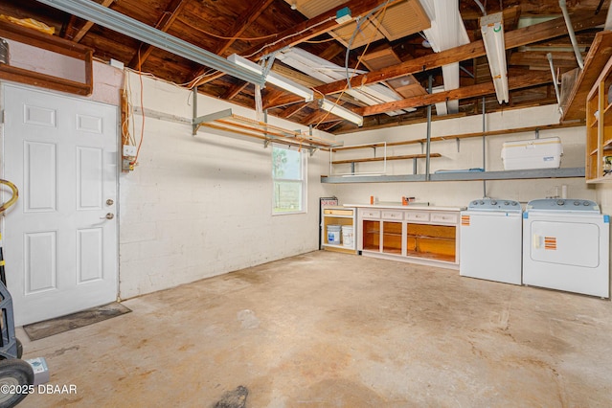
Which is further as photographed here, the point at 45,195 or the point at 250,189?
the point at 250,189

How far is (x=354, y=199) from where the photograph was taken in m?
6.45

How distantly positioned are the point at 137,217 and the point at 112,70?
1.65 m

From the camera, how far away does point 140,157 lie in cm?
337

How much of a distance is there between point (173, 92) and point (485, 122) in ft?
15.8

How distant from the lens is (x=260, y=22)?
3072 mm

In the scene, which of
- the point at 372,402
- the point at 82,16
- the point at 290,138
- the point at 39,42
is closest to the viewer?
the point at 372,402

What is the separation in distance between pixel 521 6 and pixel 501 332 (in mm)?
3145

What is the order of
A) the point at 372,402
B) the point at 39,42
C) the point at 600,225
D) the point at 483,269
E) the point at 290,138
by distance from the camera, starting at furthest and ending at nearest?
the point at 290,138, the point at 483,269, the point at 600,225, the point at 39,42, the point at 372,402

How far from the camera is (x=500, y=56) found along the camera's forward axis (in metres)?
2.87

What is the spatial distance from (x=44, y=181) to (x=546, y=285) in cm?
577

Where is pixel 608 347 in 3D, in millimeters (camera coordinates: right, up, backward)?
(2416, -1143, -2294)

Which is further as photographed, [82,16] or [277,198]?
[277,198]

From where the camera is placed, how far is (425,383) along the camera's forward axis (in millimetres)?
1847

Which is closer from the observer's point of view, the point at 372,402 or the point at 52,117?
the point at 372,402

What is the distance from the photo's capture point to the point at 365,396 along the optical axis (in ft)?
5.66

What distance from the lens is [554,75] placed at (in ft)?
11.0

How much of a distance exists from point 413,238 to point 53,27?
19.2 ft

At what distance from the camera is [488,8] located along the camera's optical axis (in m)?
3.04

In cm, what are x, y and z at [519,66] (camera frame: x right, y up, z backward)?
(310, 199, -416)

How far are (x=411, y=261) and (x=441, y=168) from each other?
1821 millimetres

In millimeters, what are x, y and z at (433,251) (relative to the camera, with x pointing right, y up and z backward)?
(2392, -891, -5388)

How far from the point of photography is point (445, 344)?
233 cm
